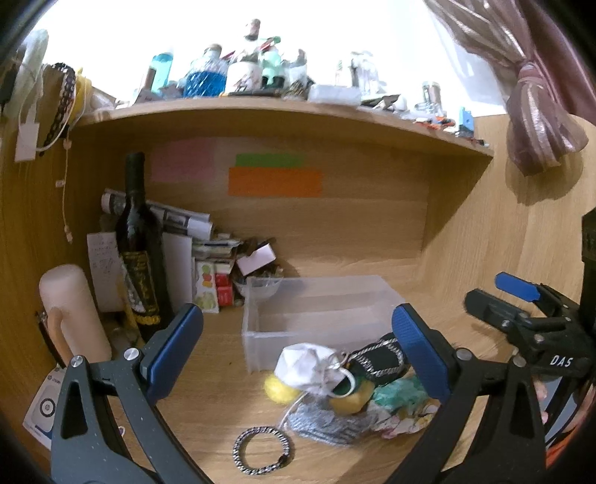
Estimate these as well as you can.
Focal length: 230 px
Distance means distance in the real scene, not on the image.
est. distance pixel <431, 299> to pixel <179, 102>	0.616 metres
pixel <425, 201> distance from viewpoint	0.559 metres
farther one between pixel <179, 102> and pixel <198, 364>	pixel <198, 364>
